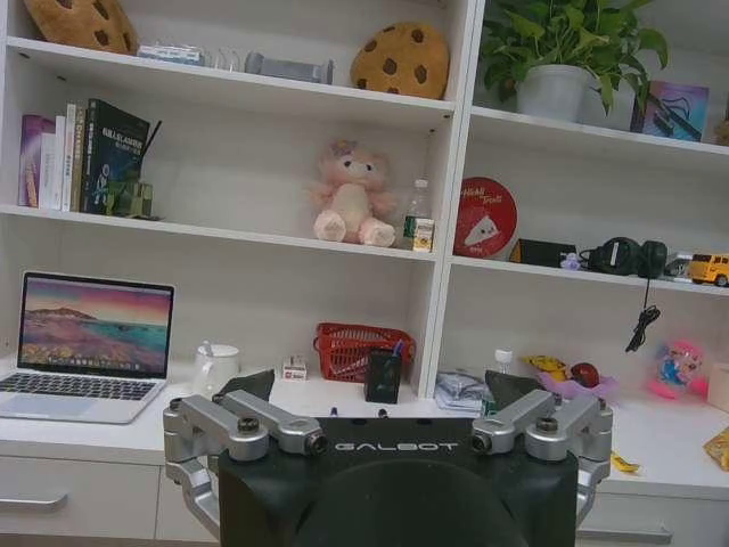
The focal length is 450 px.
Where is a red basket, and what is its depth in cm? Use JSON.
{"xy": [362, 348], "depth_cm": 111.1}
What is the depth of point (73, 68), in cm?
102.5
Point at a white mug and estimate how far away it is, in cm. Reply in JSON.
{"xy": [214, 367], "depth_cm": 90.0}
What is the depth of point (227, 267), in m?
1.243
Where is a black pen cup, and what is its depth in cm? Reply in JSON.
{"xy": [384, 376], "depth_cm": 100.8}
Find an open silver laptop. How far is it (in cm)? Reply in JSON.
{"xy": [91, 336], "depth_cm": 93.5}
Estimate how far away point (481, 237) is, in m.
1.219
